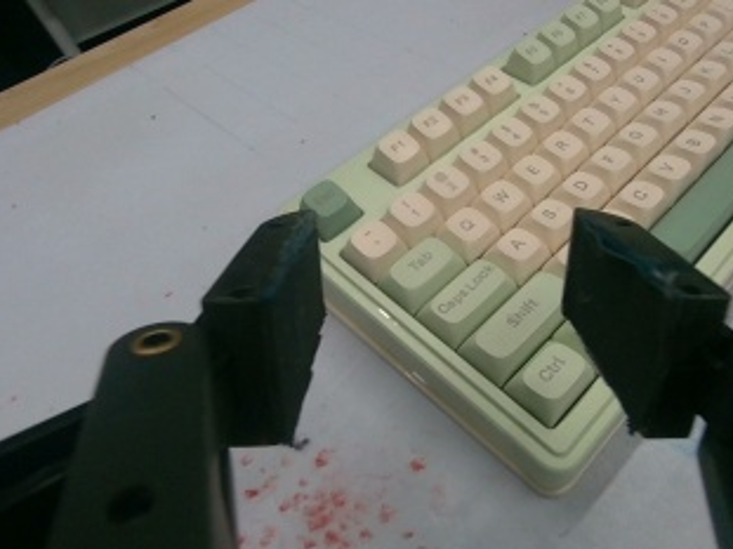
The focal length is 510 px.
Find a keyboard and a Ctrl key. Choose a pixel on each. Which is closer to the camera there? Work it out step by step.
Keyboard: at (661, 111), depth: about 21.2 cm
Ctrl key: at (557, 373), depth: about 14.9 cm
Compare the depths: 14.9 < 21.2
Closer: Ctrl key
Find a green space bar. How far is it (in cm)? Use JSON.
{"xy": [694, 222], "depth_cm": 17.7}
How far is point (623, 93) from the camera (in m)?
0.22
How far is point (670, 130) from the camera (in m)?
0.21
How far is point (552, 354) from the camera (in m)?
0.15
